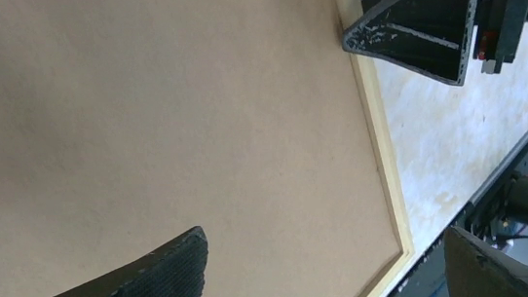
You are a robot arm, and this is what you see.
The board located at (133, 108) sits 11.7 centimetres from the gripper's fingertips.
